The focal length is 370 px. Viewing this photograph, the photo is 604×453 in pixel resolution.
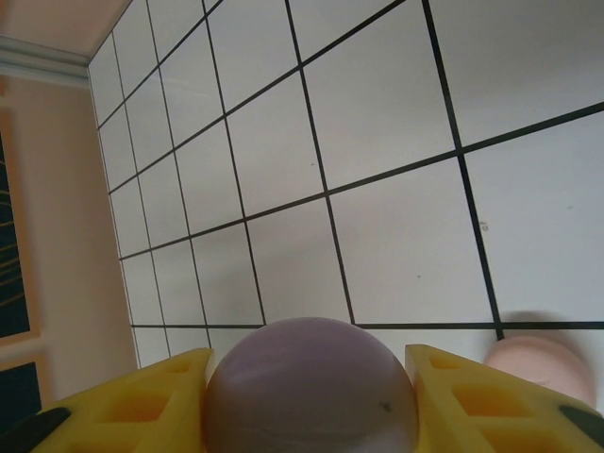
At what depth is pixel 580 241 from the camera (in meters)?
0.177

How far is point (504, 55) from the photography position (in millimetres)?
191

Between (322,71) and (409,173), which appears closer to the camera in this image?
(409,173)

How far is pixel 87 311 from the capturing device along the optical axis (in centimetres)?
56.3

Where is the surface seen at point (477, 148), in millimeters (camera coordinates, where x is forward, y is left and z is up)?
(205, -97, 45)

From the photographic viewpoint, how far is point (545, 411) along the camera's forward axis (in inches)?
2.36

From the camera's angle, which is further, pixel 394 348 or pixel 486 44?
pixel 394 348

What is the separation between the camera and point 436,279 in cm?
22.8

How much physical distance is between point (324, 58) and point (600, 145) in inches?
7.02

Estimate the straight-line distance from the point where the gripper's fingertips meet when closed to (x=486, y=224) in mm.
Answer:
155

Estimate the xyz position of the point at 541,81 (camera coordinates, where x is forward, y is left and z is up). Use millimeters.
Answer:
(182, -118, 73)

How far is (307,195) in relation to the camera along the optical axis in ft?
0.957

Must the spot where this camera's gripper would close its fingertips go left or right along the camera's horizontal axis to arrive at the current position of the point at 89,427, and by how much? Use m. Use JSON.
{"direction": "left", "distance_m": 0.036}

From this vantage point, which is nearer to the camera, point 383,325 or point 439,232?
point 439,232

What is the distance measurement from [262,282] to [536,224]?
0.221m

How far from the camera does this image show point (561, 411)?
2.35 inches

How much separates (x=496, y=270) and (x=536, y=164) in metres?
0.059

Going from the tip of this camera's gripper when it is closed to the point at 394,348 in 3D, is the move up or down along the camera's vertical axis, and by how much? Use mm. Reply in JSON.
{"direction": "down", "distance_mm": 46}

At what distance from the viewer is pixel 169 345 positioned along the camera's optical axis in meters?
0.475

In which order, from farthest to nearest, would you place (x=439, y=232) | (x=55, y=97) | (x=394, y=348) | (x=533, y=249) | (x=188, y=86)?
(x=55, y=97)
(x=188, y=86)
(x=394, y=348)
(x=439, y=232)
(x=533, y=249)

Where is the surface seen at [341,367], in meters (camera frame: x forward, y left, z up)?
(0.074, -0.008, -0.027)

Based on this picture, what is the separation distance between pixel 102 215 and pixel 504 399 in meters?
0.630

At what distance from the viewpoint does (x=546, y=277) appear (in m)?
0.188

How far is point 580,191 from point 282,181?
0.658ft

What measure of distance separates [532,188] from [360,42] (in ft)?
0.467

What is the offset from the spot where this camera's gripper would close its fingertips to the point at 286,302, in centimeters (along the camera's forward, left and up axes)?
(22.7, 1.5, -2.7)

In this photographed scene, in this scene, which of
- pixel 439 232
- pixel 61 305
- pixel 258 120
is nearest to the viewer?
pixel 439 232
